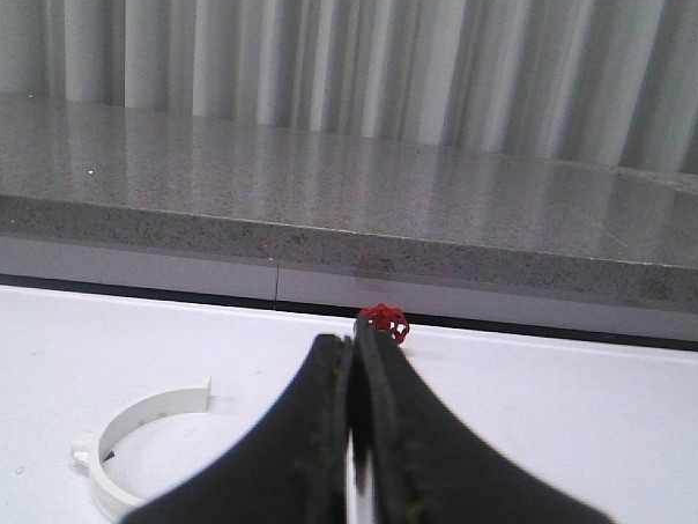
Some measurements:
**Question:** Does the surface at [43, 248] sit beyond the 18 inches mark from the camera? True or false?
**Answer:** True

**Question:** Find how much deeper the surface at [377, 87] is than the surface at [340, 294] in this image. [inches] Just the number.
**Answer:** 19

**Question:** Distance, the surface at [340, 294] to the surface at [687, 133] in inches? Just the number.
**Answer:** 36

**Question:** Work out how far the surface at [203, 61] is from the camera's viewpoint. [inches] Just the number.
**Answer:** 43

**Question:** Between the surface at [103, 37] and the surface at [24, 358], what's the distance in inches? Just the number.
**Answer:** 34

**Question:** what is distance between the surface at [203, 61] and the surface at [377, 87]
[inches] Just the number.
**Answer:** 13

